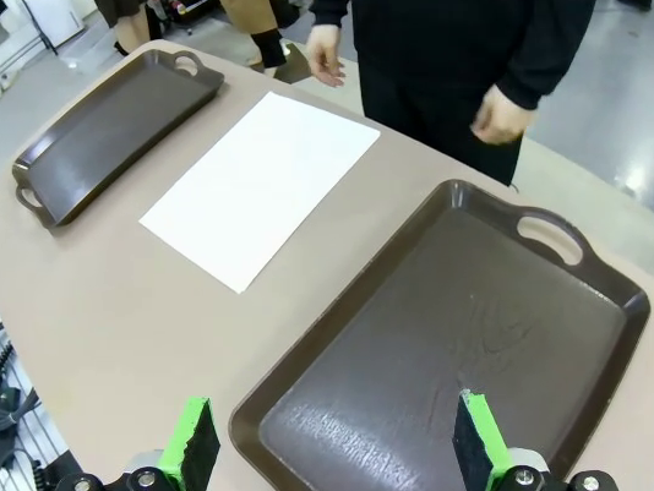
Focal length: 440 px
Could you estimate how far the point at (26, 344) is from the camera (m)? About 0.516 metres
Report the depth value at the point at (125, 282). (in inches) About 21.4 inches
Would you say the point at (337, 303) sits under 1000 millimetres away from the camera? Yes
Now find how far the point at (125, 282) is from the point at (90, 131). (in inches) About 15.0 inches
